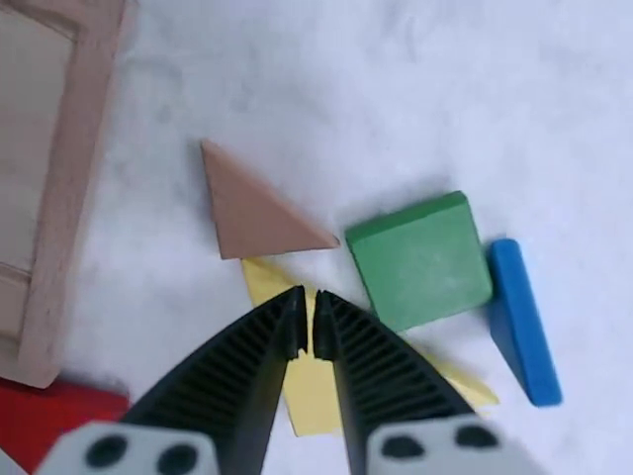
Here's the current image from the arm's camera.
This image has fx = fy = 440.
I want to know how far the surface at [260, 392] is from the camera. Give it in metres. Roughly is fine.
0.09 metres
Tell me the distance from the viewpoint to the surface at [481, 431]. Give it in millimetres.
74 millimetres
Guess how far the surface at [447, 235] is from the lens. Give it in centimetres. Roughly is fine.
12 centimetres
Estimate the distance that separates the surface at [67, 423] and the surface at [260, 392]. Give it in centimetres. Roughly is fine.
10 centimetres
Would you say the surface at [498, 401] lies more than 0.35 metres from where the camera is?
no
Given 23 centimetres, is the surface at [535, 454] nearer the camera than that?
yes
